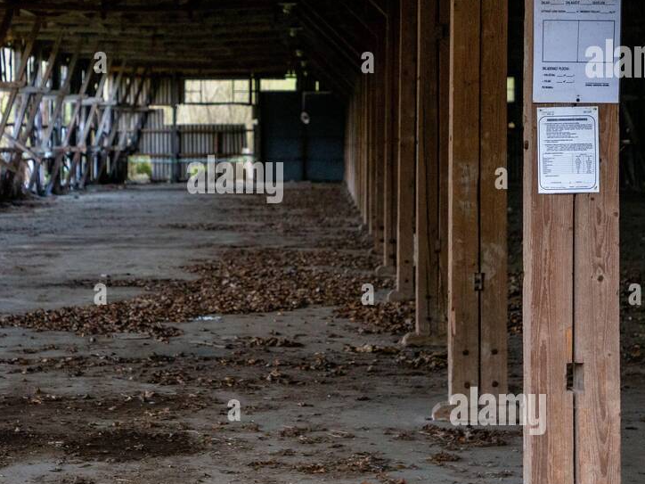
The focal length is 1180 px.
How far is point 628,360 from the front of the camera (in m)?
8.60

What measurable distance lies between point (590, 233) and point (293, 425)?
2.92 meters

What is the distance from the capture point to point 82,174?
41.8 metres

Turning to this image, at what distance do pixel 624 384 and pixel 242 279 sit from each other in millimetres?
6546

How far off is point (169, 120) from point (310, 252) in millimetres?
33136

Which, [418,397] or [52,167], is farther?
[52,167]

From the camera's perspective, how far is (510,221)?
2224cm

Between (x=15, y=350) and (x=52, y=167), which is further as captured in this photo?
(x=52, y=167)

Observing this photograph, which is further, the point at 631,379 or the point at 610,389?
the point at 631,379

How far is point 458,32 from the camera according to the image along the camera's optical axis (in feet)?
22.3

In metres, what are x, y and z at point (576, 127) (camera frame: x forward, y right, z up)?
(4.08, 0.86, 0.39)

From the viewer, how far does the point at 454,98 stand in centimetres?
685

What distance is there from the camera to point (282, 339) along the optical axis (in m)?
9.57

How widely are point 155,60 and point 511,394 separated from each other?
35.7m

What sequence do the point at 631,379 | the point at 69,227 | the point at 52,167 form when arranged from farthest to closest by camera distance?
the point at 52,167 > the point at 69,227 > the point at 631,379

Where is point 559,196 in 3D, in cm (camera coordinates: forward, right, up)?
(407, 80, 15)

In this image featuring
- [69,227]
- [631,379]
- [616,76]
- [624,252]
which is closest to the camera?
[616,76]

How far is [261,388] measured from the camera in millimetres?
7658

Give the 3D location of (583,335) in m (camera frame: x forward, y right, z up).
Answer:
(4.10, 0.88, -0.32)

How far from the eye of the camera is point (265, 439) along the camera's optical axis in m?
6.25

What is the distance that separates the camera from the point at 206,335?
32.1 ft

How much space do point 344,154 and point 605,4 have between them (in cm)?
4402

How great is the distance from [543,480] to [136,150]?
45585 millimetres
